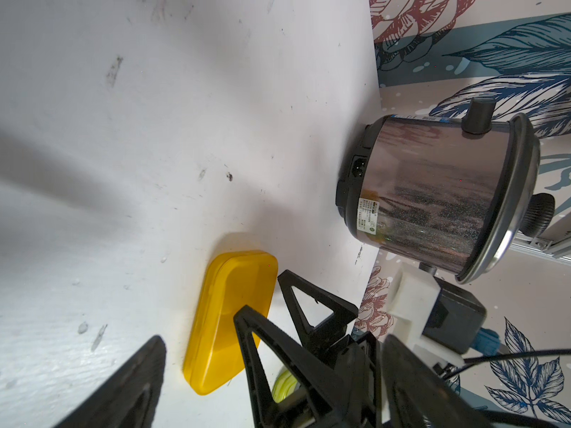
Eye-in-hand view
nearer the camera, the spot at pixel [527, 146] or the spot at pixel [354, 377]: the spot at pixel [354, 377]
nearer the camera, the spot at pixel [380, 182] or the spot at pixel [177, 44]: the spot at pixel [177, 44]
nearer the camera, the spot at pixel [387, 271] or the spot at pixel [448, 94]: the spot at pixel [448, 94]
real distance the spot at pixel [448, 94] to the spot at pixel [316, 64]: 320mm
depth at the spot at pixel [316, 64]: 220mm
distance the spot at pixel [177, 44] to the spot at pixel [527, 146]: 317mm
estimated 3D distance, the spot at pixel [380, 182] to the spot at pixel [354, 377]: 210mm
